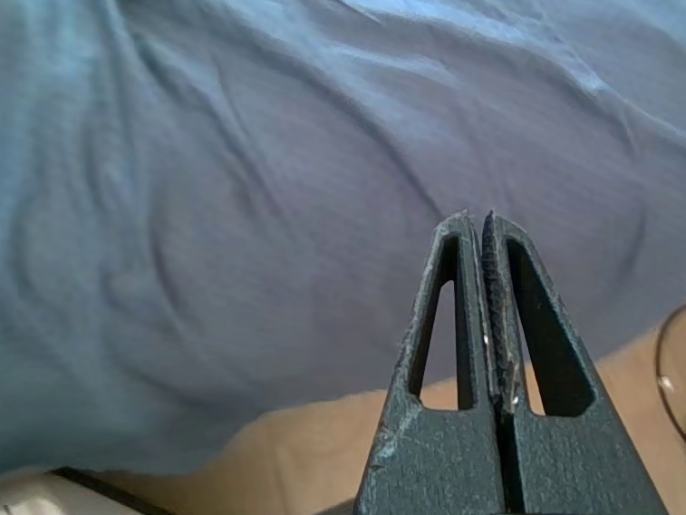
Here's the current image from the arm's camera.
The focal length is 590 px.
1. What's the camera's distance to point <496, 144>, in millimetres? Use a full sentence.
The estimated depth of point <496, 144> from the camera is 306 millimetres.
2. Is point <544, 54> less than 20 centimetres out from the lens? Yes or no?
no
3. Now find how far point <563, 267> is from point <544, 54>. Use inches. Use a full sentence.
The 3D distance between point <544, 54> and point <563, 267> comes to 5.0 inches.
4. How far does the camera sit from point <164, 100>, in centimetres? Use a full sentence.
The distance between the lens and point <164, 100> is 30.0 centimetres.
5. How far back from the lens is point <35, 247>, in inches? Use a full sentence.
Seen from the camera, point <35, 247> lies at a depth of 11.4 inches.
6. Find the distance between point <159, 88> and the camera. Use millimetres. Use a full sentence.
Point <159, 88> sits 304 millimetres from the camera.
